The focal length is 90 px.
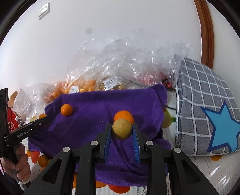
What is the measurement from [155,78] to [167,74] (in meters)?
0.040

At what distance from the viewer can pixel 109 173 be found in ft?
0.323

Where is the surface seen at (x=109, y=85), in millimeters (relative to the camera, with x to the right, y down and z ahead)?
(-42, -52, 294)

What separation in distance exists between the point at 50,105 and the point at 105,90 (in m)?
0.208

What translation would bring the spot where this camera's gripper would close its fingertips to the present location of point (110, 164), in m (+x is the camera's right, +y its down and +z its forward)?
(-0.020, 0.071, 0.002)

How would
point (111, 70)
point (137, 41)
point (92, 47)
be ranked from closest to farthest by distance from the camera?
point (137, 41) → point (111, 70) → point (92, 47)

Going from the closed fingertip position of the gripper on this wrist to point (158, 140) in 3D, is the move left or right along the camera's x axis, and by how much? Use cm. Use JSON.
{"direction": "right", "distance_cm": 5.7}

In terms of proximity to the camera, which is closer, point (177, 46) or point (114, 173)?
point (114, 173)

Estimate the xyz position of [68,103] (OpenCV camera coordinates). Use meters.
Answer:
(-0.190, 0.004, 0.289)

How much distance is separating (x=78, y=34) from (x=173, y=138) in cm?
49.6

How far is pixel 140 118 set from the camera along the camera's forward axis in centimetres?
20.5

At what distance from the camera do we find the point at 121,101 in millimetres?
252

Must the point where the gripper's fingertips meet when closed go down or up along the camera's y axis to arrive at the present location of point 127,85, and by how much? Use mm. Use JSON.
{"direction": "up", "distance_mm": 87}

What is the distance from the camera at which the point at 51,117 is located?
0.238 metres

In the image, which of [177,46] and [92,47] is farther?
[92,47]

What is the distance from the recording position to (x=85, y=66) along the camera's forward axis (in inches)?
13.56

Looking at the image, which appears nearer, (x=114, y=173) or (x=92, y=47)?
(x=114, y=173)

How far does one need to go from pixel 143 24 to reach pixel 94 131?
0.421 m

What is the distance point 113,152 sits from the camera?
0.484 ft

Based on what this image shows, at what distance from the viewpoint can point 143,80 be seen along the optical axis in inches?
10.83

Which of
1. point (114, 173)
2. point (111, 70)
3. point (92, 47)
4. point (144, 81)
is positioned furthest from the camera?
point (92, 47)

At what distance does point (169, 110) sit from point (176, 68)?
0.111 meters

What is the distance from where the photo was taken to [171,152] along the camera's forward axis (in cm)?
6.5

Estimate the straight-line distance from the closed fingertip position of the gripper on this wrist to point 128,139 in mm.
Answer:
52

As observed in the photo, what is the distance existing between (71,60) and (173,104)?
16.26 inches

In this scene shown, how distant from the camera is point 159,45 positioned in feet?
0.630

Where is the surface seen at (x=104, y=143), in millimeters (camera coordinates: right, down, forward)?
(-15, 37, 76)
